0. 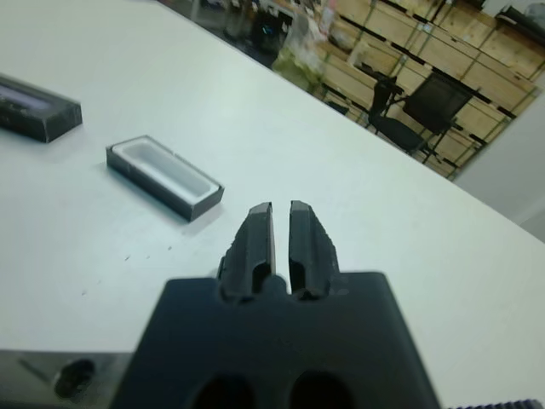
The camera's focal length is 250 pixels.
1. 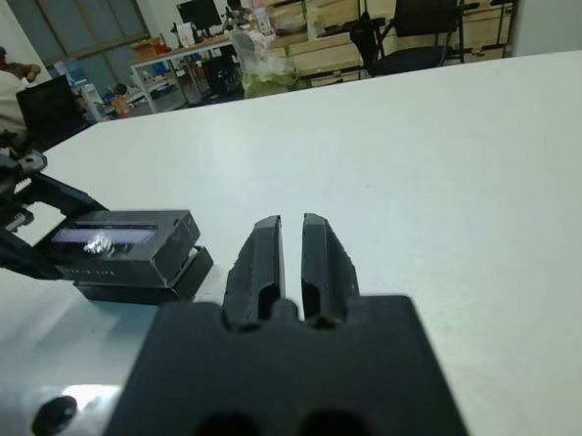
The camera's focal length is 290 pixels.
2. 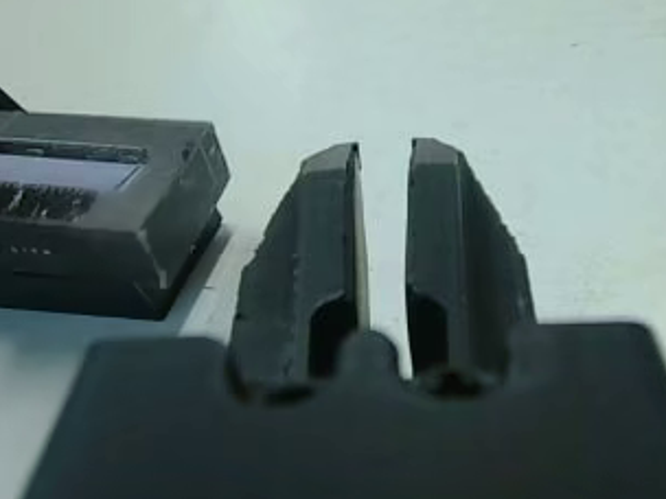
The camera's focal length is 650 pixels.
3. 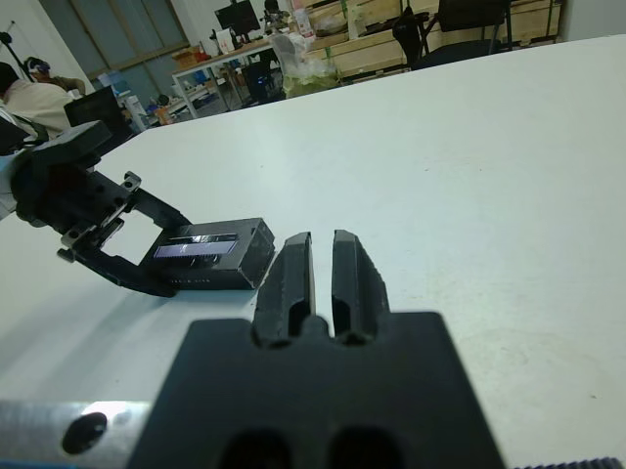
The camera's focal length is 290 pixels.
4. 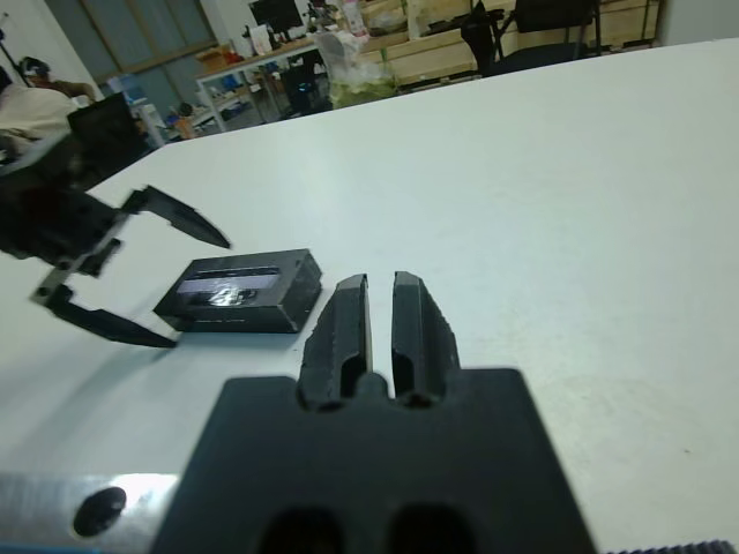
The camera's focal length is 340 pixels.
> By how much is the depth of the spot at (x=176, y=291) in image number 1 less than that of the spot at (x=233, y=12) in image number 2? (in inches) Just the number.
7.7
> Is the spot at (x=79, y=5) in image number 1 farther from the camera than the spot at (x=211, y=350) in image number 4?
yes
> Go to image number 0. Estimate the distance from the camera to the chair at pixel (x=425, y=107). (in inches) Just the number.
84.5
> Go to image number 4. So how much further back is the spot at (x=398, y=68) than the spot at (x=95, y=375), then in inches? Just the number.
86.2
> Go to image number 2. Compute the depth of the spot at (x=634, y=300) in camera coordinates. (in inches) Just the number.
7.1
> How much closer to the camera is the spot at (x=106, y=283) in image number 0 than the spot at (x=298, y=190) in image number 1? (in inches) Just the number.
5.9
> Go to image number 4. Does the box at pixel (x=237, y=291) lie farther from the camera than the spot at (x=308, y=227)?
no
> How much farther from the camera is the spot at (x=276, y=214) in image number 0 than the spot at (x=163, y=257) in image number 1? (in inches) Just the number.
3.9
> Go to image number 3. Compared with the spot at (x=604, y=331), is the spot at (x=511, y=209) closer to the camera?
no
